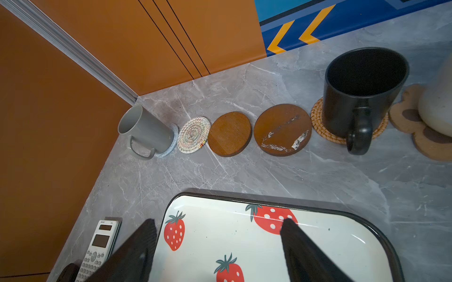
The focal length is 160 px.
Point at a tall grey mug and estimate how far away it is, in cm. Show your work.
Location: (145, 129)
Endpoints: (129, 152), (156, 118)
Size in the image = √((156 − 129)² + (152 − 118)²) = 43 px
Real size ≈ 10.0 cm
Depth = focal length × real size / size in the image = 160 × 10.0 / 43 = 37.2 cm
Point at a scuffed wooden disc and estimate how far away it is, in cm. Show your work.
Location: (283, 127)
Endpoints: (254, 130), (311, 130)
Size in the image = 311 − 254 = 57 px
Real size ≈ 10.7 cm
Depth = focal length × real size / size in the image = 160 × 10.7 / 57 = 30.0 cm
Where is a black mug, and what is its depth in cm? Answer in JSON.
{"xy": [366, 75], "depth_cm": 23.1}
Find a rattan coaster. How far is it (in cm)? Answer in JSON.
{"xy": [316, 112], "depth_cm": 30.5}
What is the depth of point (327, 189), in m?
0.244
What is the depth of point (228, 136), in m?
0.364
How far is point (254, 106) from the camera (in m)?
0.387
